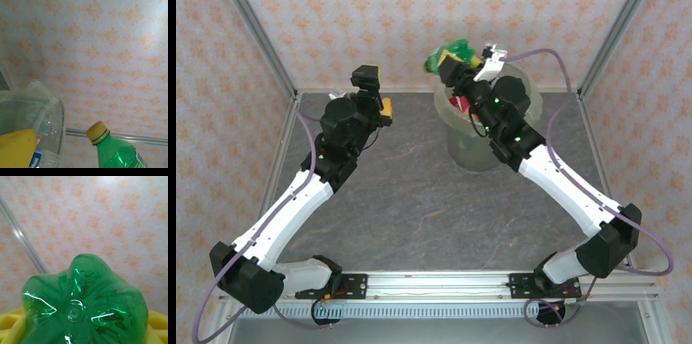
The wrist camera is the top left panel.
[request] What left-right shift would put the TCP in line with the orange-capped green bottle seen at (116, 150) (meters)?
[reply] right 0.015 metres
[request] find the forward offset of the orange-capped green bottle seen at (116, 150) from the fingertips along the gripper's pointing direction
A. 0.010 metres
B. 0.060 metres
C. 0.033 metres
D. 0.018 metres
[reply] B.
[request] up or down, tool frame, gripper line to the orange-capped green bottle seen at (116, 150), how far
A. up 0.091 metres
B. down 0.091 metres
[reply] B.
